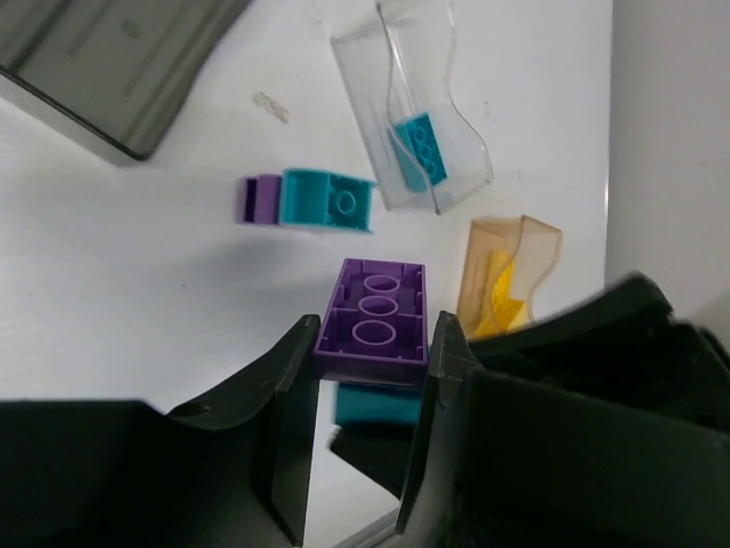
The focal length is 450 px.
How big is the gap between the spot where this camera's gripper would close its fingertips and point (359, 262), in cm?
3.4

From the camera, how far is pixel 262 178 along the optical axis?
0.28 metres

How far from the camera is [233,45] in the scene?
1.012 ft

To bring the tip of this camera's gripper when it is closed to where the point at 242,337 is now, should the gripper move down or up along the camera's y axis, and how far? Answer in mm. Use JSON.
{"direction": "down", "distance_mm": 27}

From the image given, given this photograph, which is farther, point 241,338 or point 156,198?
point 241,338

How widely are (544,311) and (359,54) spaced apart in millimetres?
404

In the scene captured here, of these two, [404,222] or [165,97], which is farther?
[404,222]

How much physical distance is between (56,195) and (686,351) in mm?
311

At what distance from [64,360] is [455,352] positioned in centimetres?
25.5

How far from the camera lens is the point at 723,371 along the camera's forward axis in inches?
5.23

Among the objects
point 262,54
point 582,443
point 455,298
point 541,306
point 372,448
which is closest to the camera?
point 582,443

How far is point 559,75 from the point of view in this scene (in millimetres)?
566

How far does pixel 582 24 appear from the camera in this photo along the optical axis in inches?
23.16

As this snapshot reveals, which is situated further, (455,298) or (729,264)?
(729,264)

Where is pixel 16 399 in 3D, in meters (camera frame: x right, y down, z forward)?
(-0.203, 0.070, 0.257)

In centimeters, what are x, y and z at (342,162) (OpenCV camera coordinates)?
(-1.9, -9.6, 37.5)

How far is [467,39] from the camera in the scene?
1.490 feet

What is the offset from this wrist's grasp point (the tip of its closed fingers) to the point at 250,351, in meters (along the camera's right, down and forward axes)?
(-0.081, 0.038, 0.189)

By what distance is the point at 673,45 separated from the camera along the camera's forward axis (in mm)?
642

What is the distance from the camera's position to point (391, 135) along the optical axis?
40.5 centimetres

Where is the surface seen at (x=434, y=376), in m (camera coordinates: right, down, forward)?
(0.014, 0.021, 0.094)

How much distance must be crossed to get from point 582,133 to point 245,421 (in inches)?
26.63

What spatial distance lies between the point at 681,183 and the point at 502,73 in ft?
1.20

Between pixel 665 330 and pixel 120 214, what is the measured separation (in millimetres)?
289

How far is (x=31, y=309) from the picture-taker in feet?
0.83

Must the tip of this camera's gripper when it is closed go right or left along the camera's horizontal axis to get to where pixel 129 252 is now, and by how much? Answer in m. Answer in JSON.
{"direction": "left", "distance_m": 0.142}

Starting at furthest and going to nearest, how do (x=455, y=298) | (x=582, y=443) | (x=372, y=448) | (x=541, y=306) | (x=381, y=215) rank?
(x=541, y=306) > (x=455, y=298) > (x=381, y=215) > (x=372, y=448) > (x=582, y=443)
